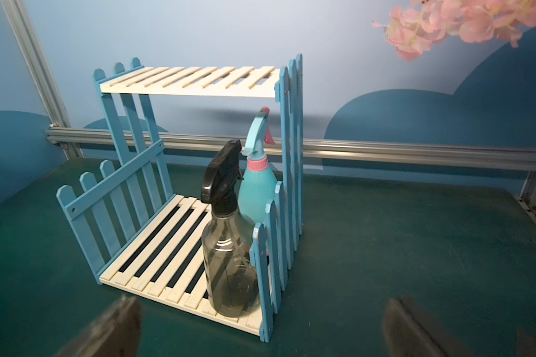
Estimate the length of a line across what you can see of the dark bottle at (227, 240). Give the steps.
Physical size ≈ 21.5 cm
Opposite edges: (222, 149), (232, 318)
Size in the image = √((232 − 222)² + (318 − 149)²) = 169 px
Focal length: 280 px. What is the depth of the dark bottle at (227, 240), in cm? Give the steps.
Distance from the camera = focal length × physical size ÷ size in the image = 280 × 21.5 ÷ 169 = 35.6 cm
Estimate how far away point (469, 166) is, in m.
0.556
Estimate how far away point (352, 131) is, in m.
0.632
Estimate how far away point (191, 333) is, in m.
0.384
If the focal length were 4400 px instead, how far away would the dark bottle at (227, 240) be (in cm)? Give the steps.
Distance from the camera = focal length × physical size ÷ size in the image = 4400 × 21.5 ÷ 169 = 559.8 cm
